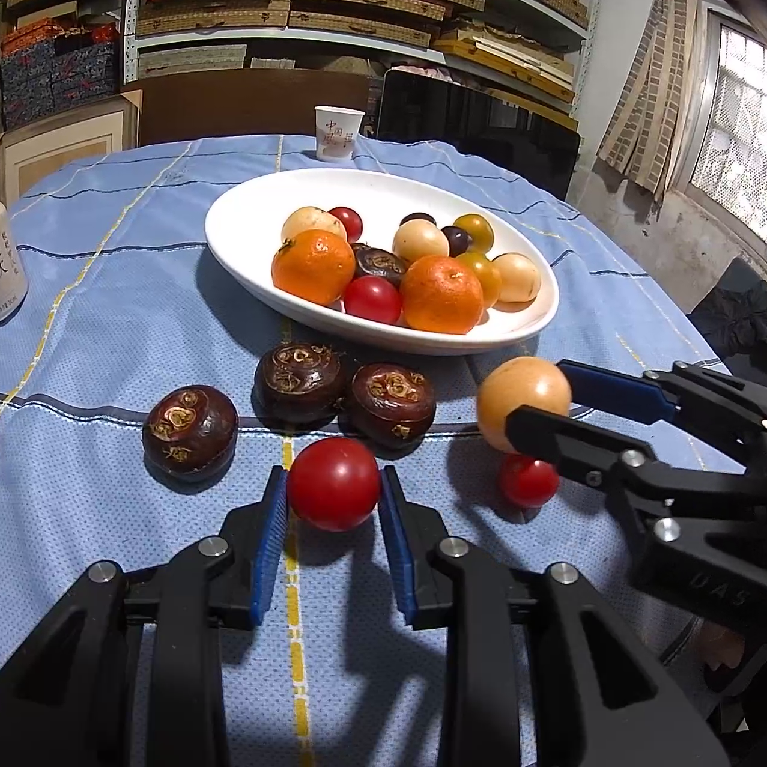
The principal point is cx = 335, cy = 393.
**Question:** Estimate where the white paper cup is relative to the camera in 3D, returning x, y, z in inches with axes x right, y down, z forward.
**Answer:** (0.4, -14.1, 17.1)

